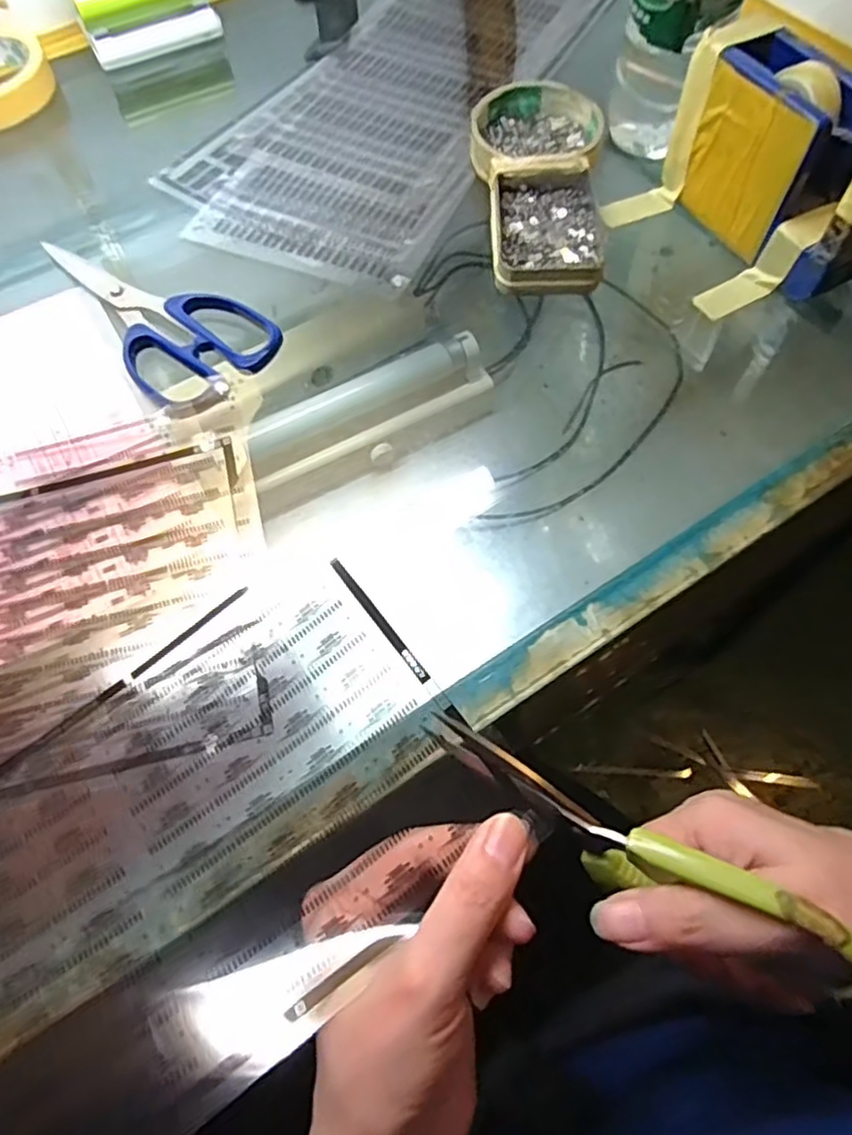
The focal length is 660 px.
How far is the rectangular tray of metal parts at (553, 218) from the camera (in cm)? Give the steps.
Edge pixels: (546, 158), (546, 294)
Actual size across the line of sight ≈ 8.1 cm
Size in pixels = 294 − 158 = 136 px
Distance from the camera = focal length × actual size ÷ size in pixels = 660 × 8.1 ÷ 136 = 39.3 cm
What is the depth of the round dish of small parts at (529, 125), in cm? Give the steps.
Edge pixels: (469, 131), (605, 131)
Actual size across the line of sight ≈ 8.8 cm
Size in pixels = 605 − 469 = 136 px
Distance from the camera = focal length × actual size ÷ size in pixels = 660 × 8.8 ÷ 136 = 42.7 cm
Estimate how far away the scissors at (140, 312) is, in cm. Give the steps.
Edge pixels: (52, 261), (281, 331)
Actual size across the line of sight ≈ 13.7 cm
Size in pixels = √((281 − 52)² + (331 − 261)²) = 239 px
Distance from the camera = focal length × actual size ÷ size in pixels = 660 × 13.7 ÷ 239 = 37.8 cm
